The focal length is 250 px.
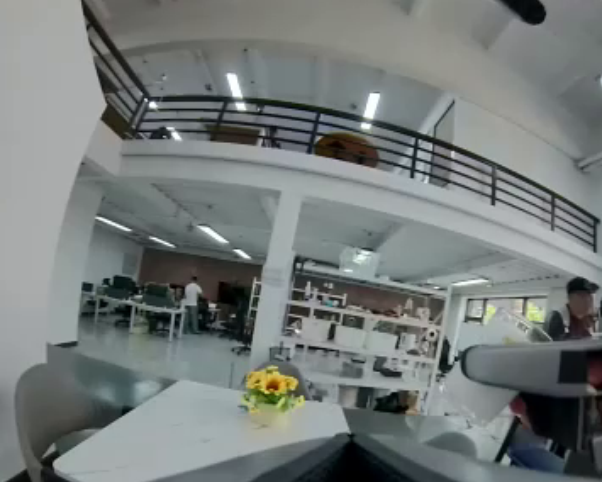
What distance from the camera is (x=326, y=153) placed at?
11.904 ft

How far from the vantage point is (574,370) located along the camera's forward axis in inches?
3.08

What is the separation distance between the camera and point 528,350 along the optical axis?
0.102 metres

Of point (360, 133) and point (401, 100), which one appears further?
point (401, 100)

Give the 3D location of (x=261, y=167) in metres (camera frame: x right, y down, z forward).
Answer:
(-0.461, -0.869, 3.113)

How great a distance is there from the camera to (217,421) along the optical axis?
0.655m

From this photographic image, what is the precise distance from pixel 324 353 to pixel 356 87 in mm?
5084

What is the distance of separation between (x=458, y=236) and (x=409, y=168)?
108.2 cm

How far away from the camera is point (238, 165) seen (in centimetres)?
314.5

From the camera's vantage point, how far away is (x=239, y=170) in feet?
10.260

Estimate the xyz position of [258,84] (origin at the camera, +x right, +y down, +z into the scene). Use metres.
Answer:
(-1.081, -3.776, 6.085)

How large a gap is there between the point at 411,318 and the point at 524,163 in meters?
3.460

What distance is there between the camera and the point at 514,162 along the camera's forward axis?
3463mm

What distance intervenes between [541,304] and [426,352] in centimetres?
370.6

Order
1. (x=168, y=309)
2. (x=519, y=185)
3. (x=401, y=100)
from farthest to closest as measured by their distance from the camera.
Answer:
1. (x=168, y=309)
2. (x=401, y=100)
3. (x=519, y=185)

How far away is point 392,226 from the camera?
3895 millimetres

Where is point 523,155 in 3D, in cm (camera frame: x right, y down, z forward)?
(367.3, -172.6, 350.6)

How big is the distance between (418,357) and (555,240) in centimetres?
274.4

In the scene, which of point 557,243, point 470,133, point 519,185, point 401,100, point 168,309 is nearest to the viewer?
point 557,243

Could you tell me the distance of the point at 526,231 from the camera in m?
2.734

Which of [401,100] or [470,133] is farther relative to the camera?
[401,100]

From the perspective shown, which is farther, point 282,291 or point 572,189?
point 572,189

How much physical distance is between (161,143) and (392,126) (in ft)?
9.750
